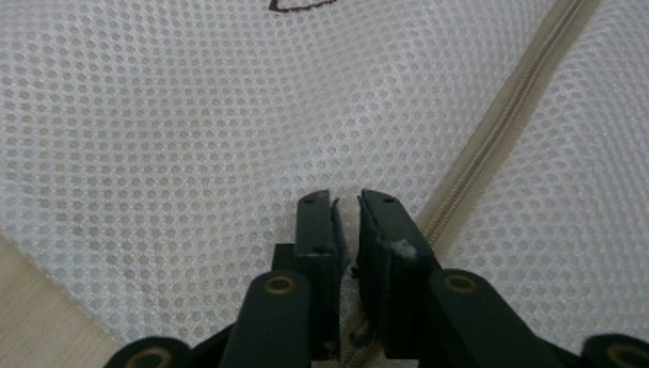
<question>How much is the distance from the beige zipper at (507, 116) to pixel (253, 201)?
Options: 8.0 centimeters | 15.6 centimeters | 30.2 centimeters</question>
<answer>8.0 centimeters</answer>
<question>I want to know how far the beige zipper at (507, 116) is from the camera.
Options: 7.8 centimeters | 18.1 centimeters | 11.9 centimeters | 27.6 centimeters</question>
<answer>11.9 centimeters</answer>
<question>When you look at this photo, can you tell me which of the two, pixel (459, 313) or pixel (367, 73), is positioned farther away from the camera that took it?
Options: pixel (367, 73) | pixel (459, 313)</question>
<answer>pixel (367, 73)</answer>
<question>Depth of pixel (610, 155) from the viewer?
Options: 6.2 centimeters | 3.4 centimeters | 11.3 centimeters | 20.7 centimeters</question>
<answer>11.3 centimeters</answer>
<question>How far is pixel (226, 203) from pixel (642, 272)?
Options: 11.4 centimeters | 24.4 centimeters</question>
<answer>11.4 centimeters</answer>
